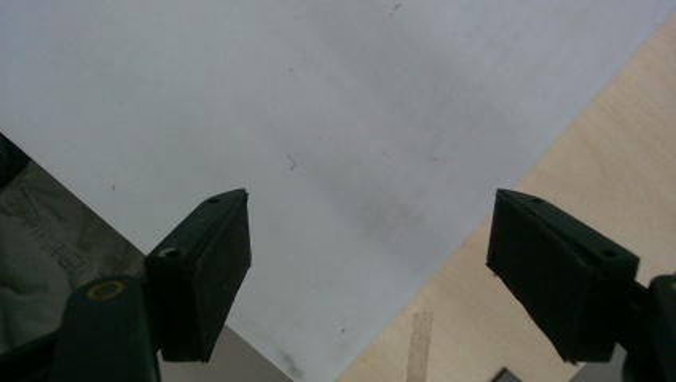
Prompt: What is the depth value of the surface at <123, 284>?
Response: About 66 millimeters

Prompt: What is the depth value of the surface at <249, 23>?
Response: About 198 millimeters

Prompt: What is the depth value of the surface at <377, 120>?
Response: About 198 millimeters

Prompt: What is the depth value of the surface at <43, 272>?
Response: About 334 millimeters

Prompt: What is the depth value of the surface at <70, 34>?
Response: About 203 millimeters

